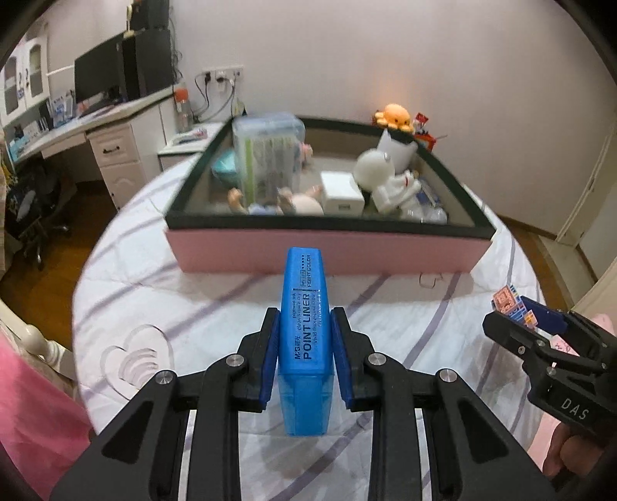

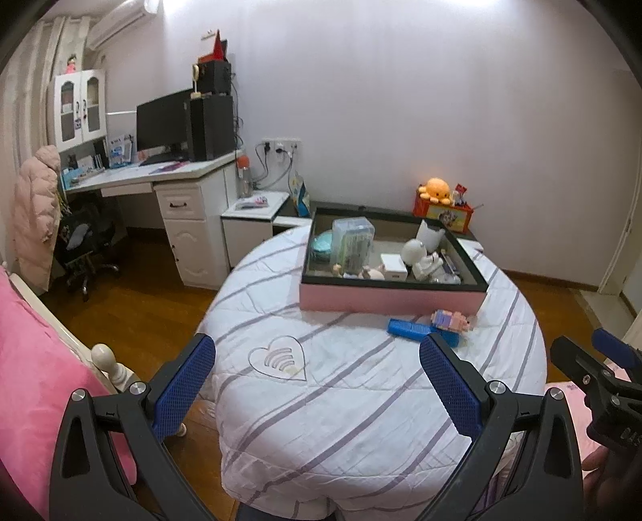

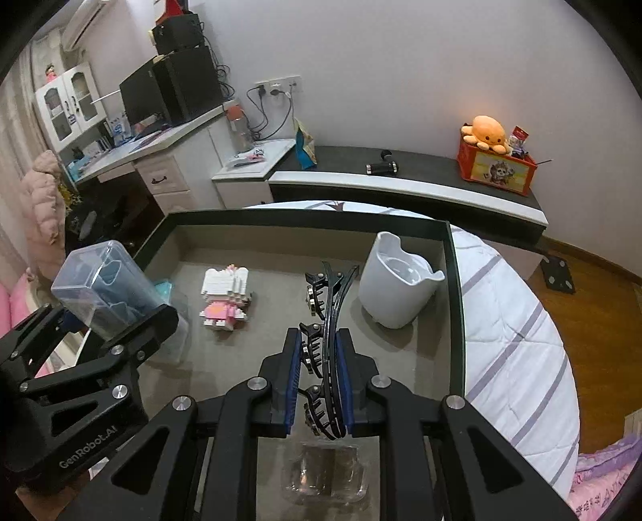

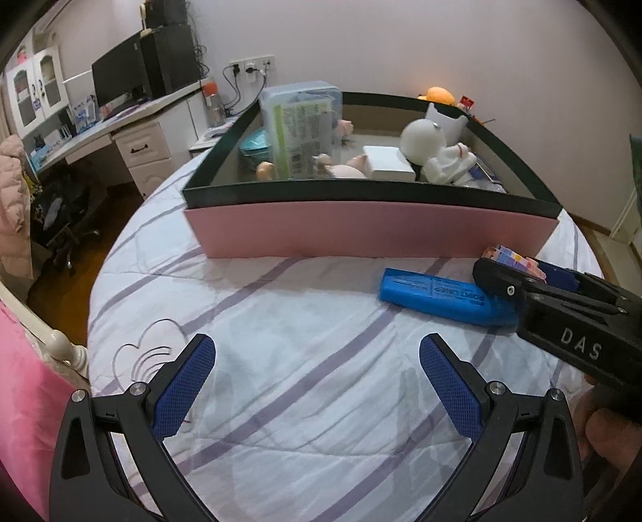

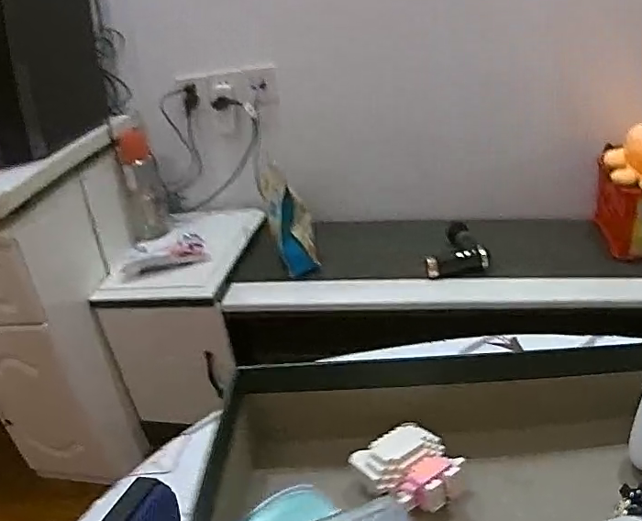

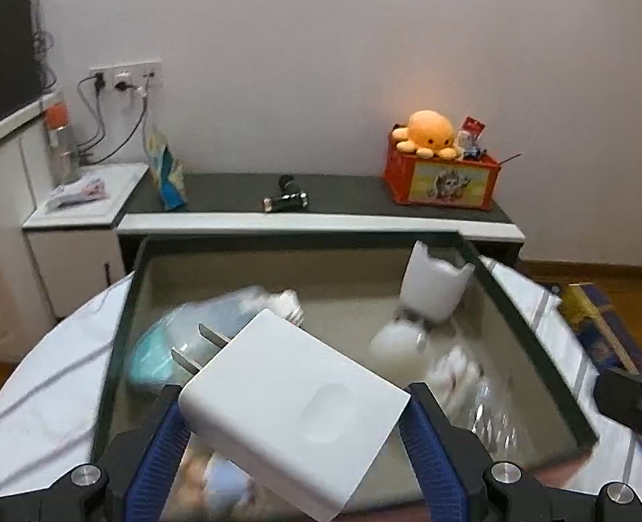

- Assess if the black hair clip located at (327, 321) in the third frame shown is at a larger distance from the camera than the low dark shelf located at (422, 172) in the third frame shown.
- No.
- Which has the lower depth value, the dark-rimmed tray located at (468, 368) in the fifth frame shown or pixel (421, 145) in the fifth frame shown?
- The dark-rimmed tray located at (468, 368) in the fifth frame shown, it seems.
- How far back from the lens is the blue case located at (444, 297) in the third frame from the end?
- It's 13.0 cm away.
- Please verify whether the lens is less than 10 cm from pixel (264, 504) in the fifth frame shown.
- No.
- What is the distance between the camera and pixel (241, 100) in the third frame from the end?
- I'd say 111.2 cm.
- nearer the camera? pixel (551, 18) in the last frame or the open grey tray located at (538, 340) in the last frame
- Pretty sure it's the open grey tray located at (538, 340) in the last frame.
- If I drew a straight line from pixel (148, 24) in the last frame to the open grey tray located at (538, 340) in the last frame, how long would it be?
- 130.0 cm or so.
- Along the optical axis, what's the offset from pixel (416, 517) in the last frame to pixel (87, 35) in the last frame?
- It's 85.7 cm farther away.
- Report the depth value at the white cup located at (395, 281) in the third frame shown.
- It's roughly 15.0 cm from the lens.
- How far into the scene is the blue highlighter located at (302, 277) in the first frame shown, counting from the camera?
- 12.1 cm from the camera.
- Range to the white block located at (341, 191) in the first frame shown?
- Looks like 23.0 cm.
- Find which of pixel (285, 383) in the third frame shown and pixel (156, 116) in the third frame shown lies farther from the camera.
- The farther one is pixel (156, 116) in the third frame shown.
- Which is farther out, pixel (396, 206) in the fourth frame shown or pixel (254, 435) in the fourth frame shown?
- It's pixel (396, 206) in the fourth frame shown.
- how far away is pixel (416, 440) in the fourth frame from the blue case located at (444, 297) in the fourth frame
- My estimate is 8.1 cm.
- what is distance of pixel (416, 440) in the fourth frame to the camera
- That's 9.1 cm.
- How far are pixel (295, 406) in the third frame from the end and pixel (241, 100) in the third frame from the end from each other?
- Close to 145.7 cm.
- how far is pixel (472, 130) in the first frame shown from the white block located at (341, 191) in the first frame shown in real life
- approx 157.6 cm
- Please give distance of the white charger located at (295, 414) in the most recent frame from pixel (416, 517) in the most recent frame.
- I'd say 12.8 cm.
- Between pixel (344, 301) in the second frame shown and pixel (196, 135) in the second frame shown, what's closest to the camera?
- Pixel (344, 301) in the second frame shown is nearer the lens.
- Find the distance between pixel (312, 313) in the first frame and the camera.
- About 10.6 cm from the camera.
